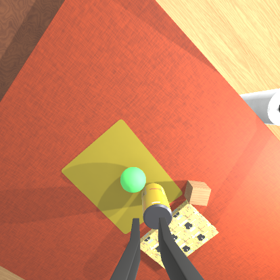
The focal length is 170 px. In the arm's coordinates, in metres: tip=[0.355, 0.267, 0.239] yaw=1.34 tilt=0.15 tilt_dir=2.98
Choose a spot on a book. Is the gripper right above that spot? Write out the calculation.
Book: at (183, 231)
Where the gripper would land: (140, 145)
Gap right in the image ~ 0.126 m
Gap up in the image ~ -0.259 m
Image right, in the arm's axes = (cos(yaw), sin(yaw)) = (cos(1.34), sin(1.34)) = (0.229, 0.973)
Image up, in the arm's axes = (-sin(yaw), cos(yaw)) = (-0.973, 0.229)
Move = gap right * image right + gap up * image up = 0.126 * (0.229, 0.973) + (-0.259) * (-0.973, 0.229) = (0.281, 0.063) m
Goal = tip + move = (0.355, 0.267) + (0.281, 0.063) = (0.636, 0.330) m
Length of the move = sqrt(0.281**2 + 0.063**2) = 0.288 m
Lined up (within 0.02 m)? 0.288 >= 0.02, so no
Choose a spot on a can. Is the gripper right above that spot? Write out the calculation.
Can: at (155, 206)
Where the gripper would land: (140, 145)
Gap right in the image ~ 0.029 m
Gap up in the image ~ -0.109 m
Image right, in the arm's axes = (cos(yaw), sin(yaw)) = (cos(1.34), sin(1.34)) = (0.229, 0.973)
Image up, in the arm's axes = (-sin(yaw), cos(yaw)) = (-0.973, 0.229)
Move = gap right * image right + gap up * image up = 0.029 * (0.229, 0.973) + (-0.109) * (-0.973, 0.229) = (0.113, 0.003) m
Goal = tip + move = (0.355, 0.267) + (0.113, 0.003) = (0.468, 0.270) m
Length of the move = sqrt(0.113**2 + 0.003**2) = 0.113 m
Lined up (within 0.02 m)? 0.113 >= 0.02, so no
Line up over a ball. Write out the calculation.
Ball: at (132, 180)
Where the gripper would land: (140, 145)
Gap right in the image ~ -0.019 m
Gap up in the image ~ -0.071 m
Image right, in the arm's axes = (cos(yaw), sin(yaw)) = (cos(1.34), sin(1.34)) = (0.229, 0.973)
Image up, in the arm's axes = (-sin(yaw), cos(yaw)) = (-0.973, 0.229)
Move = gap right * image right + gap up * image up = -0.019 * (0.229, 0.973) + (-0.071) * (-0.973, 0.229) = (0.065, -0.035) m
Goal = tip + move = (0.355, 0.267) + (0.065, -0.035) = (0.420, 0.232) m
Length of the move = sqrt(0.065**2 + (-0.035)**2) = 0.074 m
Already lined up (within 0.02 m)? 0.074 >= 0.02, so no
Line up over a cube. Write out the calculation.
Cube: at (197, 193)
Where the gripper would land: (140, 145)
Gap right in the image ~ 0.146 m
Gap up in the image ~ -0.117 m
Image right, in the arm's axes = (cos(yaw), sin(yaw)) = (cos(1.34), sin(1.34)) = (0.229, 0.973)
Image up, in the arm's axes = (-sin(yaw), cos(yaw)) = (-0.973, 0.229)
Move = gap right * image right + gap up * image up = 0.146 * (0.229, 0.973) + (-0.117) * (-0.973, 0.229) = (0.147, 0.115) m
Goal = tip + move = (0.355, 0.267) + (0.147, 0.115) = (0.502, 0.382) m
Length of the move = sqrt(0.147**2 + 0.115**2) = 0.187 m
Already lined up (within 0.02 m)? 0.187 >= 0.02, so no
